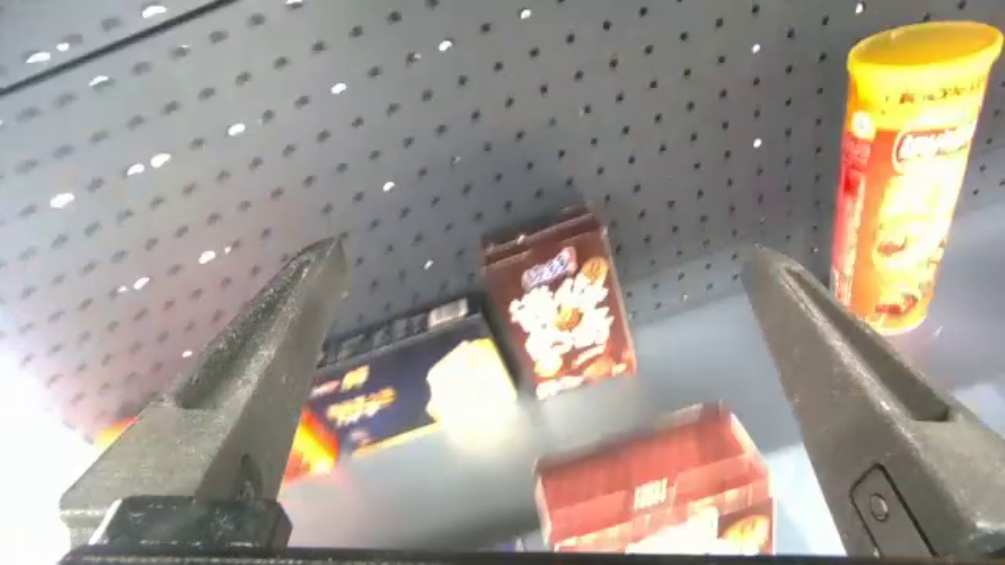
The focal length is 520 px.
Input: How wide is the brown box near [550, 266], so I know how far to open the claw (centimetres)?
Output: 9.1cm
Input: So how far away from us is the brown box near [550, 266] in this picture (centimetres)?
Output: 37.5cm
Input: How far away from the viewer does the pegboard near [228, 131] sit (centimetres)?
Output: 33.1cm
